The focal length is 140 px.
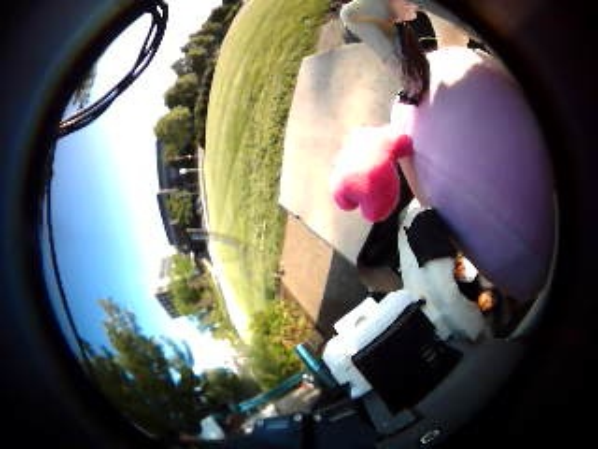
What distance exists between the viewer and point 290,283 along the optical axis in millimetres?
1851

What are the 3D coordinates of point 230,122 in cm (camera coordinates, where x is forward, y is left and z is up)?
(255.5, 148.9, 219.4)

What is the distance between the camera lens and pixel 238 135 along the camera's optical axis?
7.607 ft

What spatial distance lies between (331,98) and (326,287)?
1.411 metres

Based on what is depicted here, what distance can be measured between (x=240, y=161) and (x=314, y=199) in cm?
252.6

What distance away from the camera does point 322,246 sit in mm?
1228

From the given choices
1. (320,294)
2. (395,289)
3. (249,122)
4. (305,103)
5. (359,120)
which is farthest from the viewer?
(249,122)

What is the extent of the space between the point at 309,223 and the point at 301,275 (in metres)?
1.277

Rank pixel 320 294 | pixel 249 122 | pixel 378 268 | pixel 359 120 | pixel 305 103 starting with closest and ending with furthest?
pixel 378 268 → pixel 359 120 → pixel 305 103 → pixel 320 294 → pixel 249 122

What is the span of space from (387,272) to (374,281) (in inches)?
1.59

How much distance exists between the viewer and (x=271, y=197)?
172.4 cm

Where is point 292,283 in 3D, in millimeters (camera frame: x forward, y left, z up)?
(1814, 73, -836)

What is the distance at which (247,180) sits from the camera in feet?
7.509

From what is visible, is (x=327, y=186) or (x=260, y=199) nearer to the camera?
(x=327, y=186)

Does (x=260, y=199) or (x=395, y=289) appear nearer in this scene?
(x=395, y=289)

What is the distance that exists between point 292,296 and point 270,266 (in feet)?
1.996

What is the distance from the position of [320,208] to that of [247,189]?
2233 mm

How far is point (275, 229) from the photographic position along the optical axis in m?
1.827

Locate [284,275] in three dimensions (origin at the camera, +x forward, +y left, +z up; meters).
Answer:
(1.938, 0.183, -0.778)

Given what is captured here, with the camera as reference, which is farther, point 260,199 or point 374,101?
point 260,199

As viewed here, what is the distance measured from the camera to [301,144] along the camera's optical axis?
16.55 inches

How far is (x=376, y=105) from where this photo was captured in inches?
8.64

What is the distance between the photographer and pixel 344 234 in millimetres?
380
